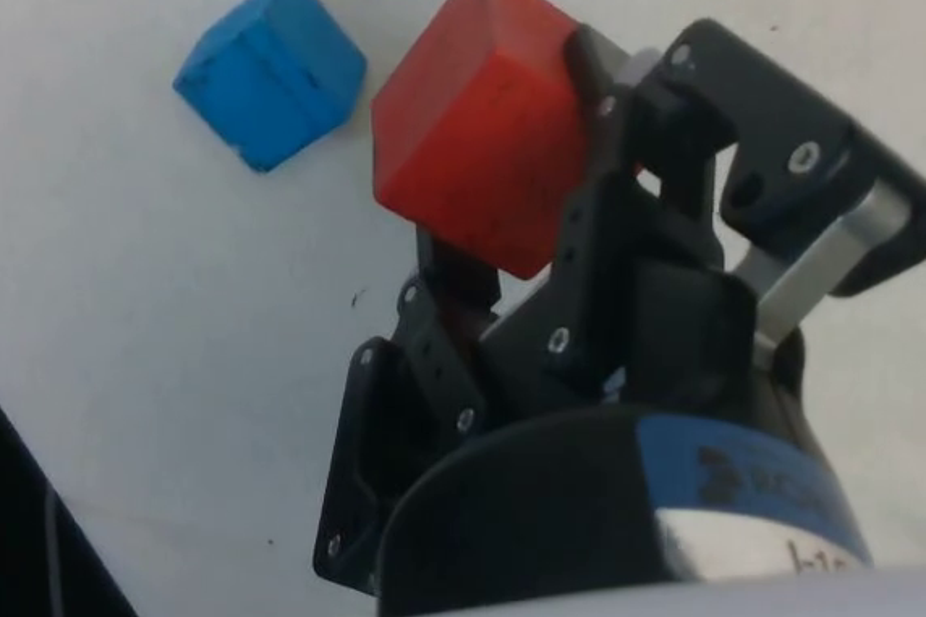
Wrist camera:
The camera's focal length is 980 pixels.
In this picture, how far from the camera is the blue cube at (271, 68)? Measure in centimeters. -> 36.5 centimeters
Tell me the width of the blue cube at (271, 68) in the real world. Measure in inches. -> 2.6 inches
